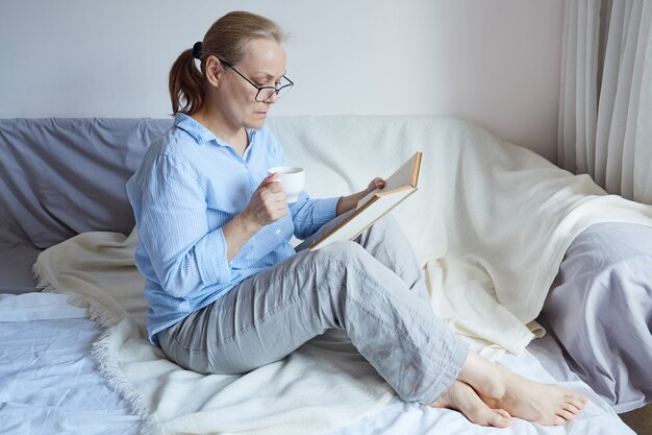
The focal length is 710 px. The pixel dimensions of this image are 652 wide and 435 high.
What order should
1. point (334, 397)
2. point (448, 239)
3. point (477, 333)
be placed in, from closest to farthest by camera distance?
point (334, 397) < point (477, 333) < point (448, 239)

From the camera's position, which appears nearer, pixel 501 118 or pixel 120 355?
pixel 120 355

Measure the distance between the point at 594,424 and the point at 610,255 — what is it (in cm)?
39

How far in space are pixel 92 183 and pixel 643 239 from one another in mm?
1539

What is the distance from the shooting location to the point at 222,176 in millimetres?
1430

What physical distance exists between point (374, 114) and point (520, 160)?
19.5 inches

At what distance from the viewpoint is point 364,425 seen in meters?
1.30

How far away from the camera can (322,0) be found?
7.33ft

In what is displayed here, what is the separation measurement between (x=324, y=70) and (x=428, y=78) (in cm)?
34

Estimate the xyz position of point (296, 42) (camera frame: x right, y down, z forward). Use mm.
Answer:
(-95, -557, 2271)

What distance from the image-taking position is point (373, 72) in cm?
232

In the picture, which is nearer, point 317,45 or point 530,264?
point 530,264

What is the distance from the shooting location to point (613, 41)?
199 centimetres

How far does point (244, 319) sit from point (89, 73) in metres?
1.25

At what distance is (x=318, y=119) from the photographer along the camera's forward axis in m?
2.29

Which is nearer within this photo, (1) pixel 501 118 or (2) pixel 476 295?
(2) pixel 476 295

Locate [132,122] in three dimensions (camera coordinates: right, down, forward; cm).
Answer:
(-59, -29, 219)

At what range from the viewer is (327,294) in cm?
131

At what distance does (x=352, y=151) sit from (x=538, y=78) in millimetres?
692

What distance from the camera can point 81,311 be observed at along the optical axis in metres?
1.70

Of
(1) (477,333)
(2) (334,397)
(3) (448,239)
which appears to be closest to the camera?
(2) (334,397)

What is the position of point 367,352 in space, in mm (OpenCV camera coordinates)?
(77, 253, 1343)

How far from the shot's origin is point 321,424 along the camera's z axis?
50.1 inches
